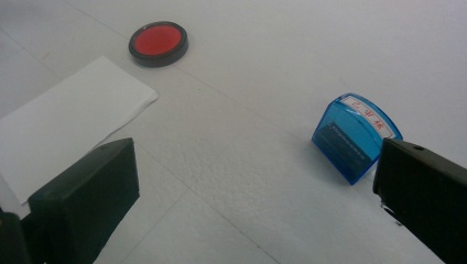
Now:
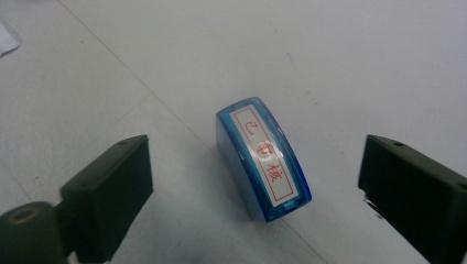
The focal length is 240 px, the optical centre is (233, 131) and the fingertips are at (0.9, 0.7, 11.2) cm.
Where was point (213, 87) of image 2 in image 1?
[296, 105]
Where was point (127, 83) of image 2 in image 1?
[237, 110]
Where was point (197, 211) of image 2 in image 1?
[311, 184]
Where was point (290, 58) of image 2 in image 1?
[342, 82]
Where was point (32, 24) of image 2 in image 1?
[163, 83]
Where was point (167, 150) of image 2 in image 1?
[278, 147]
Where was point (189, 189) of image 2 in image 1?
[301, 171]
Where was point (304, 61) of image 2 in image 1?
[352, 82]
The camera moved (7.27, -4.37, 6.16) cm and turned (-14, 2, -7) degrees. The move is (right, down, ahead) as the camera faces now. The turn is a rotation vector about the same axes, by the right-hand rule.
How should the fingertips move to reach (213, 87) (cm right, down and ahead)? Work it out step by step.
In image 1: (296, 105)
Lens distortion: small
Corrected for the turn = (296, 105) rotated by (14, -2, 7) degrees = (297, 51)
Shift in x = 297 - 213 = 84 px
Pixels from centre = 297 - 233 = 64 px
Depth = (focal length * move right - pixels from centre * move ahead) / shift = (240 * 7.27 - 64 * 6.16) / 84 = (1744.8 - 394.24) / 84 = 1350.56 / 84 = 16.1 cm
Right of the camera = (x - centre x) * depth / focal length = (213 - 233) * 16.1 / 240 = -1.3 cm
Down from the camera = (y - centre y) * depth / focal length = (87 - 131) * 16.1 / 240 = -3.0 cm
From the fingertips = (right, down, depth) - fingertips = (-1.3, -3.0, 16.1) - (0.9, 0.7, 11.2) = (-2.2, -3.7, 4.9) cm
Would the fingertips close on that exact spot? no
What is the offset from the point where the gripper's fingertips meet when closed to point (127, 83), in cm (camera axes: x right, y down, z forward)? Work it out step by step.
In image 1: (237, 110)
Lens distortion: small
Corrected for the turn = (237, 110) rotated by (14, -2, 7) degrees = (235, 49)
Shift in x = 235 - 127 = 108 px
Pixels from centre = 235 - 233 = 2 px
Depth = (focal length * move right - pixels from centre * move ahead) / shift = (240 * 7.27 - 2 * 6.16) / 108 = (1744.8 - 12.32) / 108 = 1732.48 / 108 = 16.0 cm
Right of the camera = (x - centre x) * depth / focal length = (127 - 233) * 16.0 / 240 = -7.1 cm
Down from the camera = (y - centre y) * depth / focal length = (83 - 131) * 16.0 / 240 = -3.2 cm
From the fingertips = (right, down, depth) - fingertips = (-7.1, -3.2, 16.0) - (0.9, 0.7, 11.2) = (-8.0, -3.9, 4.8) cm
Would the fingertips close on that exact spot? no
